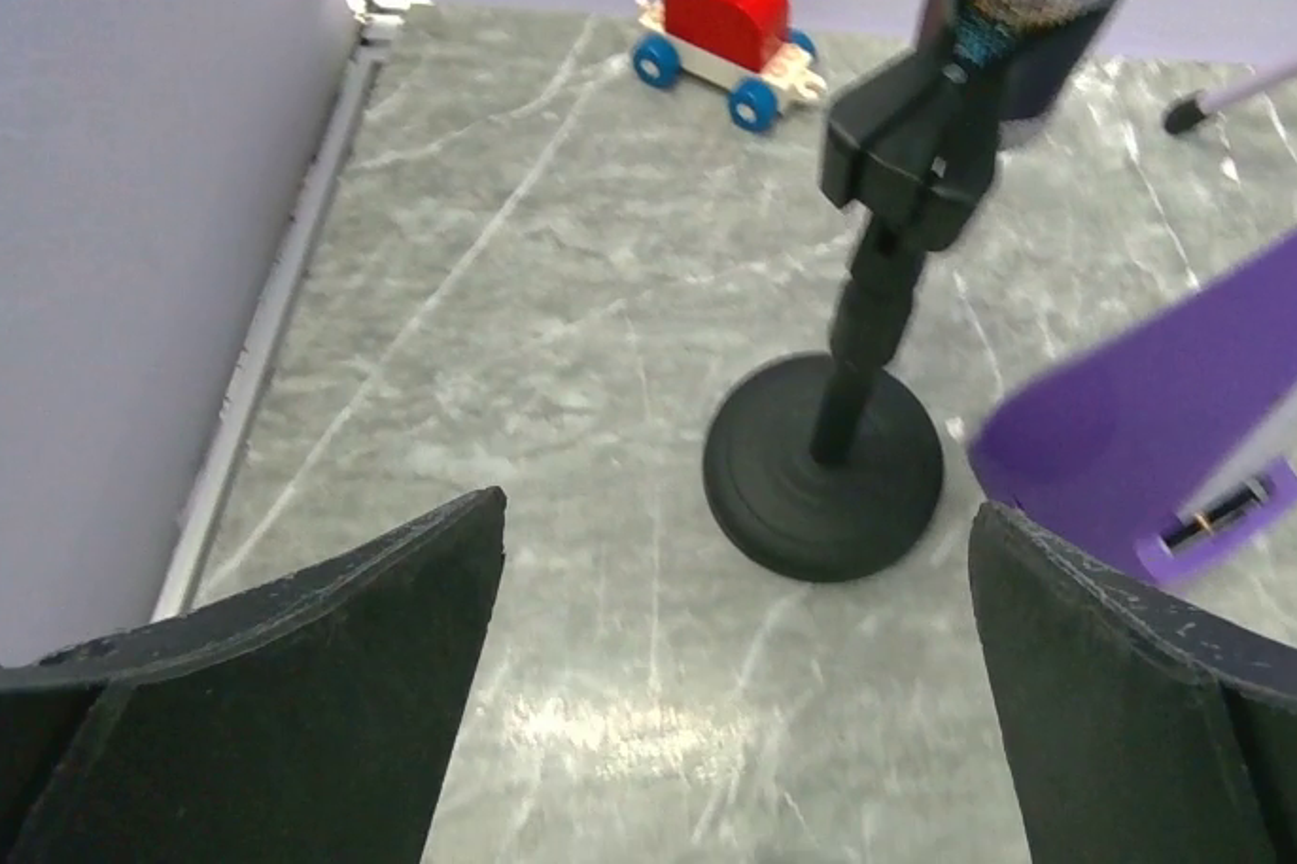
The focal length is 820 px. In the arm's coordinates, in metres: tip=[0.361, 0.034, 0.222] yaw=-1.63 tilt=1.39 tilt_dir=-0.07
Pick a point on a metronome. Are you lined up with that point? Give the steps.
Metronome: at (1214, 401)
Where the gripper would land, going straight down: (724, 706)
Gap right in the image ≈ 0.150 m
Gap up in the image ≈ 0.072 m
Image right, in the arm's axes = (cos(yaw), sin(yaw)) = (cos(-1.63), sin(-1.63)) = (-0.059, -0.998)
Image up, in the arm's axes = (-sin(yaw), cos(yaw)) = (0.998, -0.059)
Move = gap right × image right + gap up × image up = 0.150 × (-0.059, -0.998) + 0.072 × (0.998, -0.059) = (0.063, -0.154) m
New position = tip + move = (0.361, 0.034) + (0.063, -0.154) = (0.424, -0.120) m
Length of the move = √(0.063² + (-0.154)²) = 0.166 m
Lined up (within 0.02 m)? 0.166 ≥ 0.02, so no
